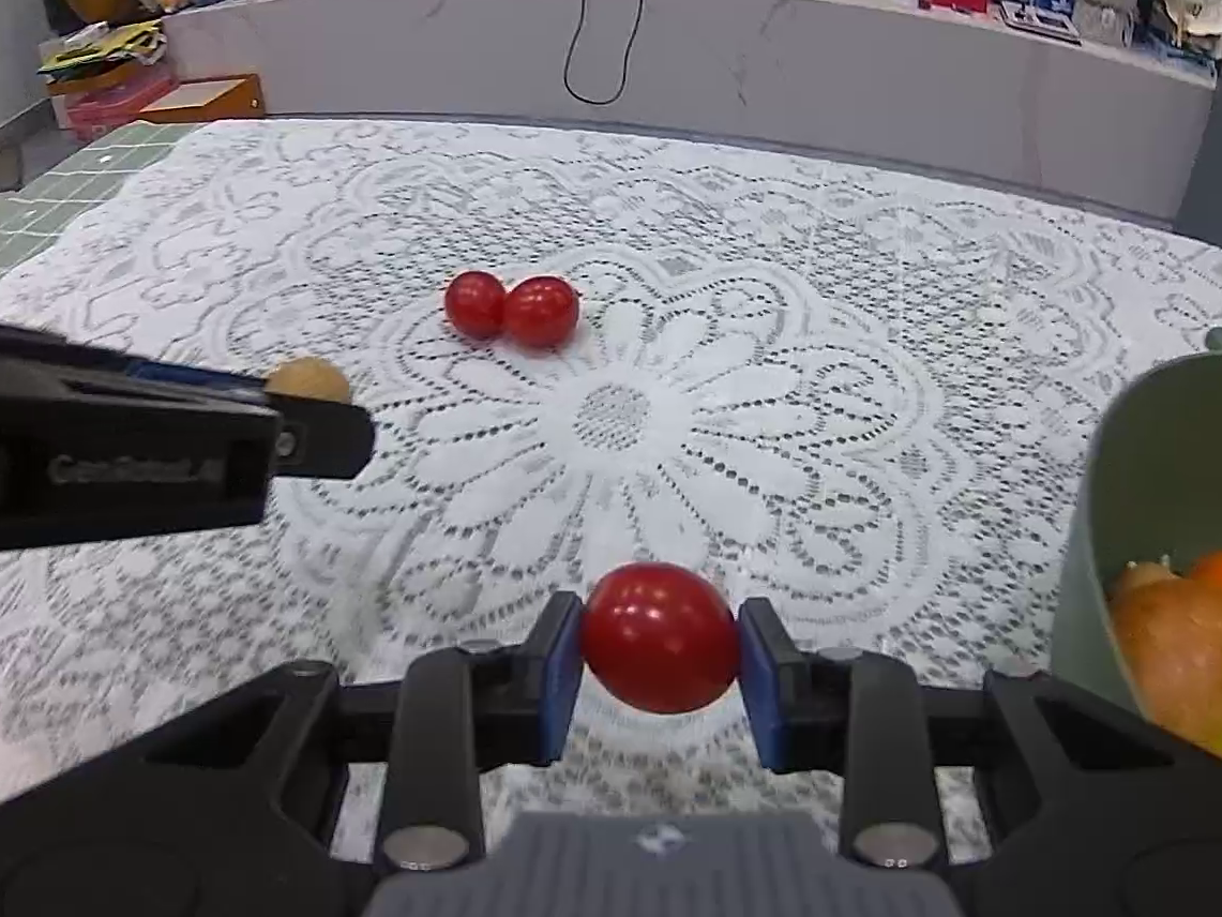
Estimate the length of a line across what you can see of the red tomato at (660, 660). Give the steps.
True span ≈ 2.7 cm
Endpoints: (660, 562), (660, 715)
Span in pixels = 715 - 562 = 153 px
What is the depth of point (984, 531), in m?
0.264
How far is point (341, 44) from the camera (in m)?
1.591
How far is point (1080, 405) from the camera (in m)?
0.318
